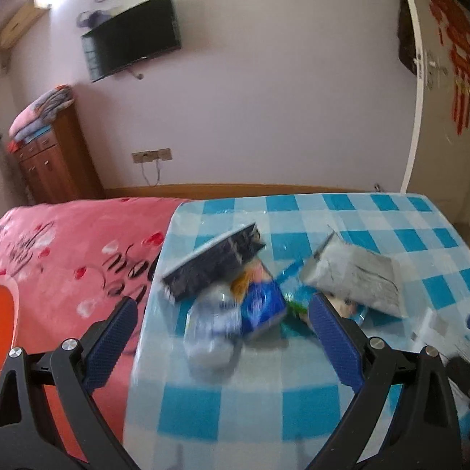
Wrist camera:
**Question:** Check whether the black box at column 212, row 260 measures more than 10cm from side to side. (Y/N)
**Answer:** N

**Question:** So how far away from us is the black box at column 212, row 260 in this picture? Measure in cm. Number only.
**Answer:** 23.5

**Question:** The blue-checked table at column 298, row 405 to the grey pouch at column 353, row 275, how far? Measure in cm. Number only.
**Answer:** 13.9

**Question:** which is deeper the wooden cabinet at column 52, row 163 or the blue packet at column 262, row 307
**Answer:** wooden cabinet

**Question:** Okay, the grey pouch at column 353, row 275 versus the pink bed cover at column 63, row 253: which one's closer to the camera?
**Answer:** grey pouch

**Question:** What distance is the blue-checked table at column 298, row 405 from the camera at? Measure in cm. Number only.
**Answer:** 14.8

